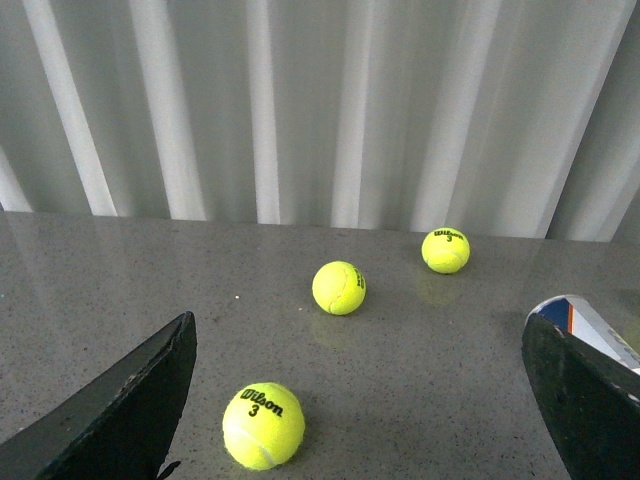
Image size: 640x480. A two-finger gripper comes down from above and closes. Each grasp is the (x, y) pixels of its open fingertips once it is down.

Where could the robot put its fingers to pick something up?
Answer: [[417, 242], [475, 259]]

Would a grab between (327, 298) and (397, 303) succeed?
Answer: No

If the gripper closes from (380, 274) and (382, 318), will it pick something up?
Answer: No

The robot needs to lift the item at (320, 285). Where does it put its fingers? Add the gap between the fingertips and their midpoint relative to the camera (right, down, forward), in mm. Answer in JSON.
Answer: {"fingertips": [[304, 287], [373, 290]], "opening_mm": 87, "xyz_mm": [24, 54, 505]}

